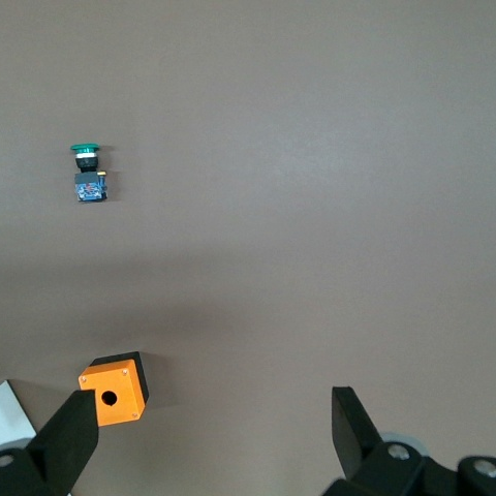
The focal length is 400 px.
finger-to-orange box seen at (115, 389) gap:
44.7 cm
